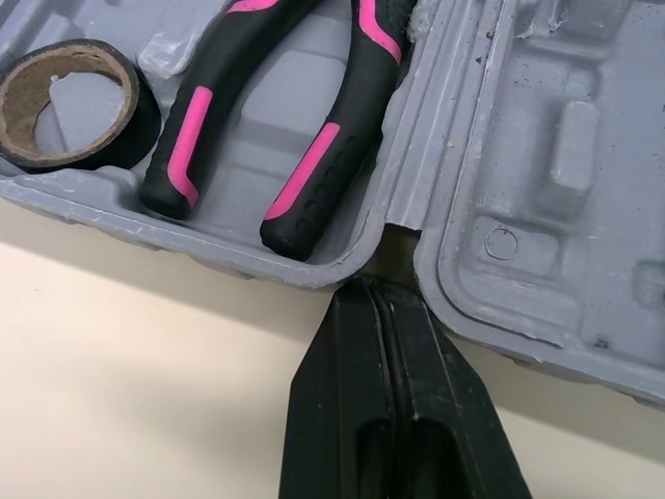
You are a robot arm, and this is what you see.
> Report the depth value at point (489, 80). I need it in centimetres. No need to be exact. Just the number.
9
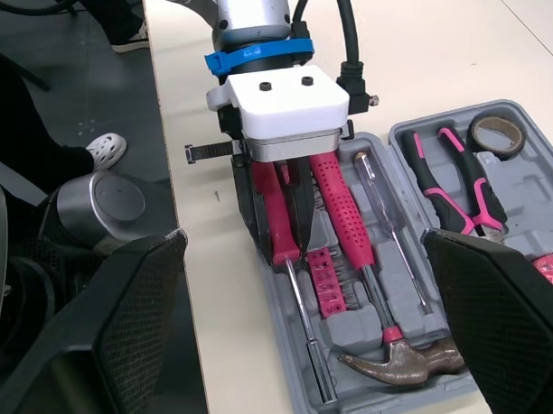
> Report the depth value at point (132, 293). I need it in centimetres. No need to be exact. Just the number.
7
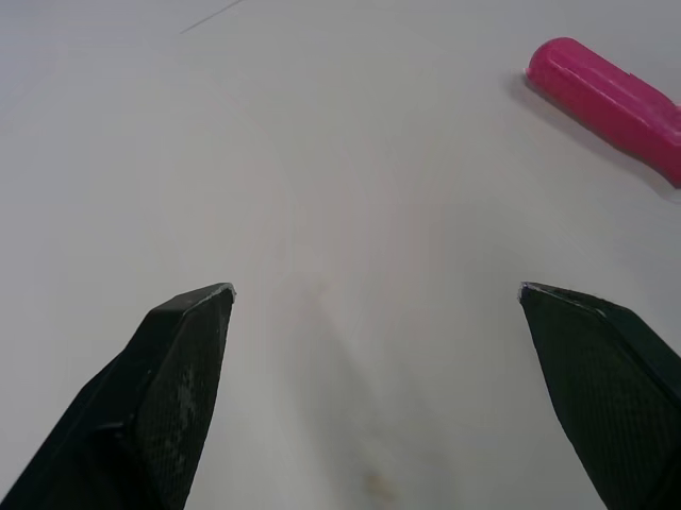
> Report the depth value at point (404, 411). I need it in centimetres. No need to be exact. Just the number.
15
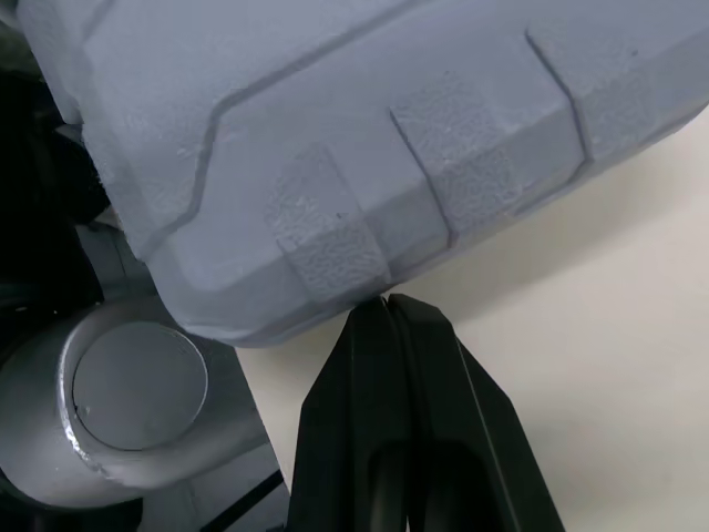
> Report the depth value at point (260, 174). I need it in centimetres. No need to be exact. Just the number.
6
